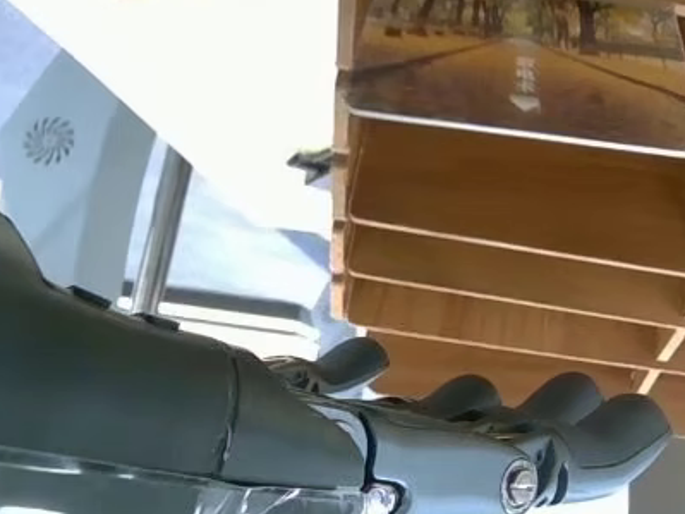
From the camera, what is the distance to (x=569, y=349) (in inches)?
8.99

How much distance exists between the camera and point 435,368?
25.8 cm

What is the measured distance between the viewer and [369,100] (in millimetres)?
114

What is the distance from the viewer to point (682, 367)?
0.220 m

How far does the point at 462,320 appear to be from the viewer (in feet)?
0.763

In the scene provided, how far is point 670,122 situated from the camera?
106 mm

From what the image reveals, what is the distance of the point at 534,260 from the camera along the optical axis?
0.686 feet

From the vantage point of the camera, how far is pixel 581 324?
0.229 metres

